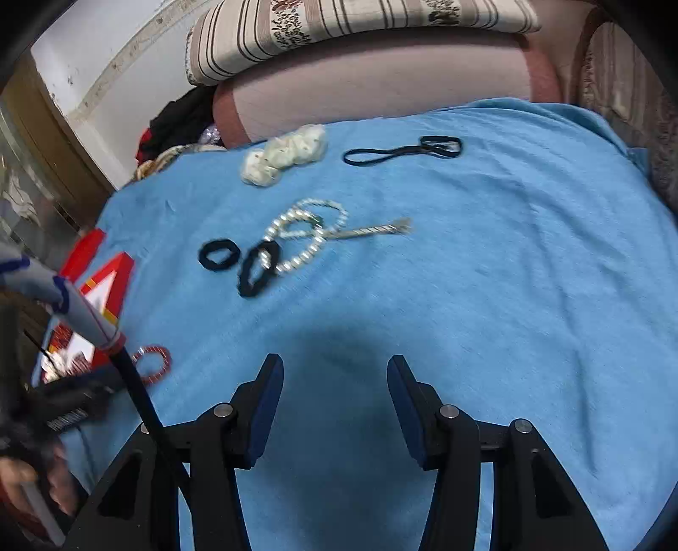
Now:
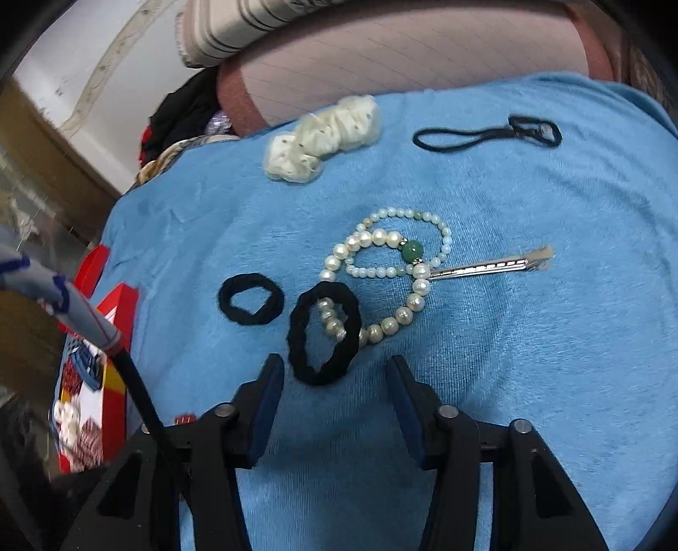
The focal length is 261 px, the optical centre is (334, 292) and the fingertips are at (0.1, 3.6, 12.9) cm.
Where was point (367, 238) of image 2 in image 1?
[292, 216]
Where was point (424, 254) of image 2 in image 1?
[324, 223]
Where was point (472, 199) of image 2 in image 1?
[369, 194]
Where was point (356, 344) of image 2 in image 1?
[274, 271]
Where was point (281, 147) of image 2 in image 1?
[254, 160]
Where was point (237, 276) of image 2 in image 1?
[212, 242]
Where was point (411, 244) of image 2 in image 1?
[316, 218]
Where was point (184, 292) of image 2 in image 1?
[172, 257]
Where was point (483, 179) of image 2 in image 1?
[383, 181]
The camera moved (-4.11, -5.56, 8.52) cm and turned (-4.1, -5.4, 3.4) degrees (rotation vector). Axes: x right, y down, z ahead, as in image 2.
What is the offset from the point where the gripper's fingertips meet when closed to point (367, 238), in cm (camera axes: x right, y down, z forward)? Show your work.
Same point in image 1: (292, 216)
Lens distortion: small
Corrected for the turn = (292, 216) rotated by (4.1, 5.4, -3.4) degrees = (311, 198)
Parallax in x = 311 - 367 = -56 px
Pixels from centre = 311 - 334 = -23 px
Depth = (focal length · move right - pixels from centre · move ahead) / parallax = (261 · (-4.11) - (-23) · 8.52) / (-56) = (-1072.71 - (-195.96)) / (-56) = -876.75 / (-56) = 15.7 cm
Right of the camera = (x - centre x) · depth / focal length = (367 - 334) · 15.7 / 261 = 2.0 cm
Down from the camera = (y - centre y) · depth / focal length = (238 - 292) · 15.7 / 261 = -3.2 cm
From the fingertips = (right, down, depth) - fingertips = (2.0, -3.2, 15.7) - (0.1, 3.6, 12.9) = (1.9, -6.8, 2.8) cm
Between the fingers? no
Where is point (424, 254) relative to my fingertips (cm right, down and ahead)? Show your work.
Same point in image 1: (324, 223)
Lens distortion: small
Corrected for the turn = (324, 223) rotated by (4.1, 5.4, -3.4) degrees = (344, 203)
Parallax in x = 344 - 424 = -80 px
Pixels from centre = 344 - 334 = 10 px
Depth = (focal length · move right - pixels from centre · move ahead) / parallax = (261 · (-4.11) - 10 · 8.52) / (-80) = (-1072.71 - 85.2) / (-80) = -1157.91 / (-80) = 14.5 cm
Right of the camera ≈ 5.3 cm
Down from the camera ≈ -2.2 cm
From the fingertips = (right, down, depth) - fingertips = (5.3, -2.2, 14.5) - (0.1, 3.6, 12.9) = (5.2, -5.8, 1.6) cm
Between the fingers? no
